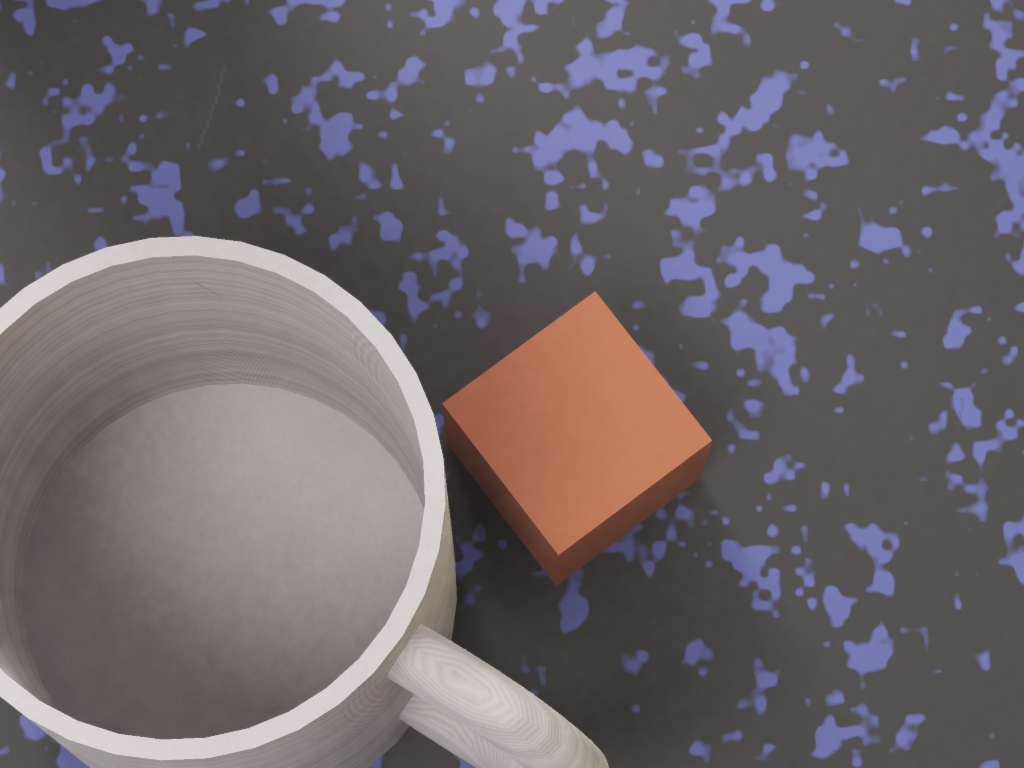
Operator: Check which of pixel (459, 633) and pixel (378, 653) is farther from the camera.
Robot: pixel (459, 633)
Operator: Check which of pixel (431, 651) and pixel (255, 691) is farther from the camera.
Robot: pixel (255, 691)
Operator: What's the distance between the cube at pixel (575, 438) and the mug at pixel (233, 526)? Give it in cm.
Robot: 6.7 cm
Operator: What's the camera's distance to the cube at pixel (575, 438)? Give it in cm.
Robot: 53.5 cm
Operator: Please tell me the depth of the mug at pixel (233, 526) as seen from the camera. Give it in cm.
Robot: 56.1 cm
